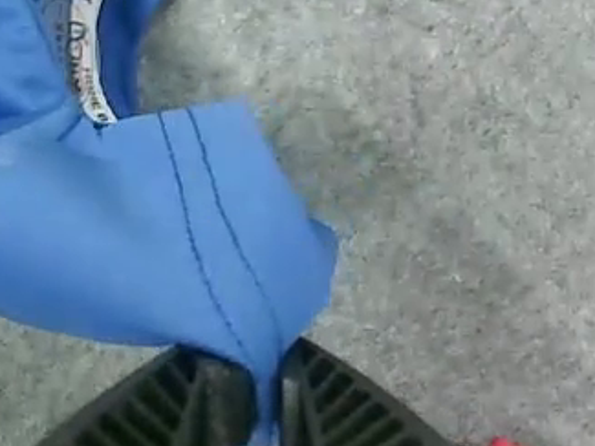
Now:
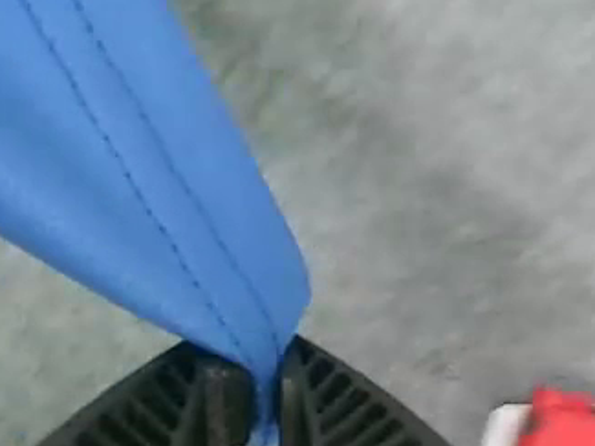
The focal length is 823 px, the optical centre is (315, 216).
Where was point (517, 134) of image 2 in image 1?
[522, 195]
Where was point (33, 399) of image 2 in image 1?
[18, 359]
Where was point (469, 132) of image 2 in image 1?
[478, 185]
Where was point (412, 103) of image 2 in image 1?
[430, 147]
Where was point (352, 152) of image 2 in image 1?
[364, 183]
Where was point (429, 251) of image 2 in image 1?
[418, 290]
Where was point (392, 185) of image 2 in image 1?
[396, 221]
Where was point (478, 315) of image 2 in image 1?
[452, 359]
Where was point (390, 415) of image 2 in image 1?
on the gripper
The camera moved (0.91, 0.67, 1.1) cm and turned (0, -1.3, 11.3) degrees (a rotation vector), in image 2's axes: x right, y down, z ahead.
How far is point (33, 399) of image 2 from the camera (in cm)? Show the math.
In image 1: (18, 359)
Lens distortion: small
Without the rotation = (18, 359) rotated by (0, 1.3, -11.3) degrees = (72, 411)
Parallax in x = 72 - 33 = 39 px
Pixels from centre = 72 - 315 = -243 px
Depth = (focal length · move right - pixels from centre · move ahead) / parallax = (823 · 0.91 - (-243) · 1.1) / 39 = (748.93 - (-267.3)) / 39 = 1016.23 / 39 = 26.1 cm
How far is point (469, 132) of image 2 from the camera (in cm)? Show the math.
In image 1: (478, 185)
Lens distortion: small
Without the rotation = (478, 185) rotated by (0, 1.3, -11.3) degrees = (488, 152)
Parallax in y = 152 - 132 = 20 px
Pixels from centre = 152 - 216 = -64 px
Depth = (focal length · move down - pixels from centre · move ahead) / parallax = (823 · 0.67 - (-64) · 1.1) / 20 = (551.41 - (-70.4)) / 20 = 621.81 / 20 = 31.1 cm
